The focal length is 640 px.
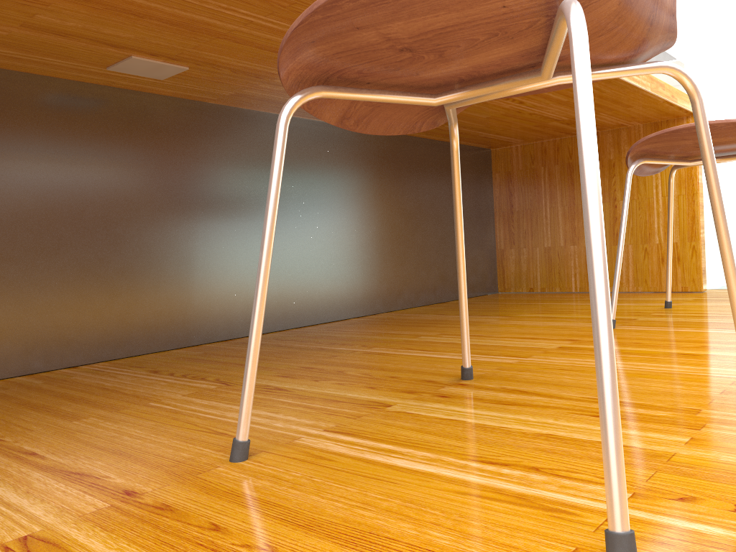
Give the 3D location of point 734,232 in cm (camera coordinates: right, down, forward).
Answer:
(118, -14, 205)

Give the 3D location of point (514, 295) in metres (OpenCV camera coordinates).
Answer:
(0.54, 0.07, 2.35)

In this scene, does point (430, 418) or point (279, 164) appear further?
point (430, 418)

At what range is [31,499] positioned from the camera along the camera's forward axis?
0.53m

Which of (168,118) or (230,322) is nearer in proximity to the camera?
(168,118)

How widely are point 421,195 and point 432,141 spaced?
0.65 feet

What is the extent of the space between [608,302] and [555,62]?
25 centimetres

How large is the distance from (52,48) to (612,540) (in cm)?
110

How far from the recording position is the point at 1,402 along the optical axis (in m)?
0.94

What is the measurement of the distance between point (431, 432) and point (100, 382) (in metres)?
0.64

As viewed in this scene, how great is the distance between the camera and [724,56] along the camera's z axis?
2035 mm

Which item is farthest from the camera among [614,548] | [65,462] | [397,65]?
[65,462]

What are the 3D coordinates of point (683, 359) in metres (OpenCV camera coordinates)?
(0.48, 0.13, 0.96)

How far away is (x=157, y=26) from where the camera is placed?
3.24ft

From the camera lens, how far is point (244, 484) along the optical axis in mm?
539

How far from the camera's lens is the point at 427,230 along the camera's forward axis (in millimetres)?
2133

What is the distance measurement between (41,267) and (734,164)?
2.00 meters

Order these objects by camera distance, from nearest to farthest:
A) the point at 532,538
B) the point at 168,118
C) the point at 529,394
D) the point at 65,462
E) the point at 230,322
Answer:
1. the point at 532,538
2. the point at 65,462
3. the point at 529,394
4. the point at 168,118
5. the point at 230,322

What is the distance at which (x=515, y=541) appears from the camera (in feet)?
1.34

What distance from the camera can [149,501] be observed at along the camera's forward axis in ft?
1.69

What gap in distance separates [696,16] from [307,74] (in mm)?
8519

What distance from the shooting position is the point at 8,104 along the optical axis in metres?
1.16

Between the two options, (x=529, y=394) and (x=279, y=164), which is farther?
(x=529, y=394)
